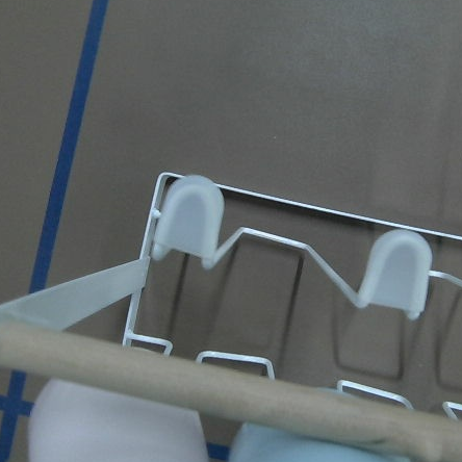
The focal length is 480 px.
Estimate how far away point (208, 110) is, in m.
0.308
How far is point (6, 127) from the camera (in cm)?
31.0
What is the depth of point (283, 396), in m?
0.139
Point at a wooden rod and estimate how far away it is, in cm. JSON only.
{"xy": [221, 392], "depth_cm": 13.9}
